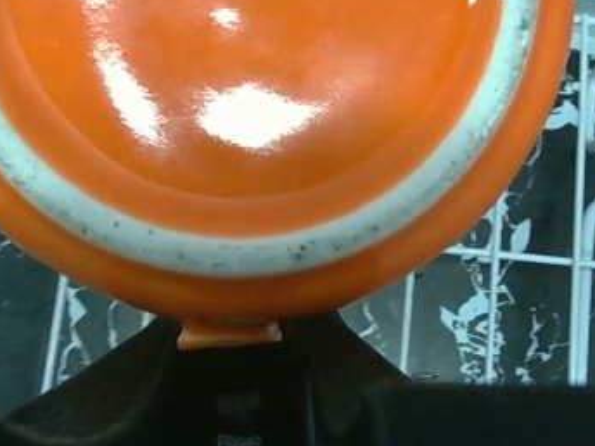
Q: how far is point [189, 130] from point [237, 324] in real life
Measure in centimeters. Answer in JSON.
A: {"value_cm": 2.7}
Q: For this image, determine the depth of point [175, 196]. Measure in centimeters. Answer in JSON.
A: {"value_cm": 8.1}
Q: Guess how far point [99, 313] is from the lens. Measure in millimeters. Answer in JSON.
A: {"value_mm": 249}
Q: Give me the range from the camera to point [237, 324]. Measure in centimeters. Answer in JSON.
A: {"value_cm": 9.3}
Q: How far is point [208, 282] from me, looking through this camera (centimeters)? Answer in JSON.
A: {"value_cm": 8.1}
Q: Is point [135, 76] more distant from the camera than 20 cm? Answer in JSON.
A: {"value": false}
